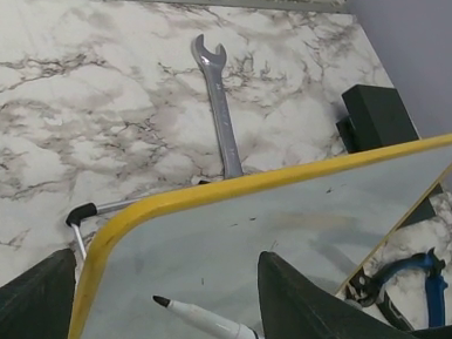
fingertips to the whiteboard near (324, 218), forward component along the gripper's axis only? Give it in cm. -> 7.5
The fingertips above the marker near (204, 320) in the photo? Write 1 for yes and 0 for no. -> 1
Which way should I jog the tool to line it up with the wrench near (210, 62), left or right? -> right
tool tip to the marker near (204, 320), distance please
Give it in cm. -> 4.2
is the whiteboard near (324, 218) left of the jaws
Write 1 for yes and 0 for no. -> 0
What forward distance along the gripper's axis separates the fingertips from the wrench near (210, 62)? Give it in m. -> 0.365
